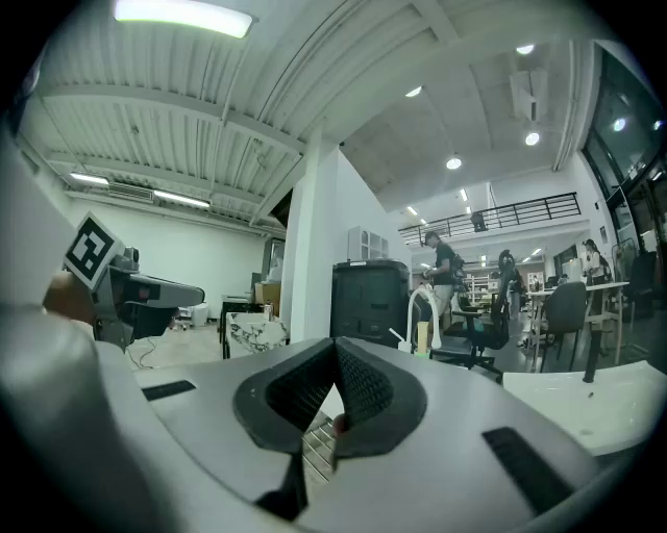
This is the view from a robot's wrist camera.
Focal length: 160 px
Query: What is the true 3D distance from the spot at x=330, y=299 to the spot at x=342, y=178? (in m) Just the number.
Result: 2.64
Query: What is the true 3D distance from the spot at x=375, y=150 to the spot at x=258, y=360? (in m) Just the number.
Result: 6.09
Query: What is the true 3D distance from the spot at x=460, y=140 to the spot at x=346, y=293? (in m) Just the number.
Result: 5.82
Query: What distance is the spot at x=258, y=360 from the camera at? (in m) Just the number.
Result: 0.07
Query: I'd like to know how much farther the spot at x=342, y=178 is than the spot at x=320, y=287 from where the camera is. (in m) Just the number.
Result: 1.79
